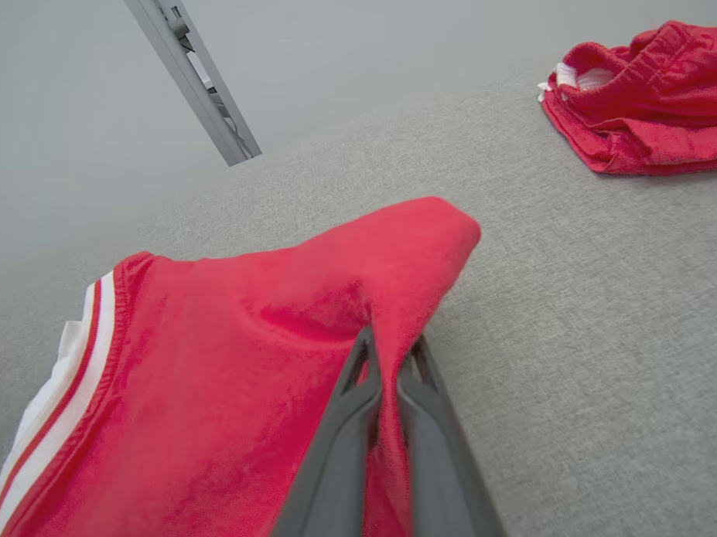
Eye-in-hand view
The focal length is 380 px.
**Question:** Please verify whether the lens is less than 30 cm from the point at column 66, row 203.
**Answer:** No.

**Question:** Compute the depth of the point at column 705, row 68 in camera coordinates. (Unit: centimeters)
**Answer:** 18.0 cm.

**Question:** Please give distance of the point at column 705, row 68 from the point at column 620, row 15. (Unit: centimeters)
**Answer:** 58.6 cm.

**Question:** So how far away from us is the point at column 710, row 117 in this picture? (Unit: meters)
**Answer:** 0.190 m.

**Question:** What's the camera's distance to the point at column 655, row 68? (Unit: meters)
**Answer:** 0.189 m.

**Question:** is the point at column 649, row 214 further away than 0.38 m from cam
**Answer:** No.

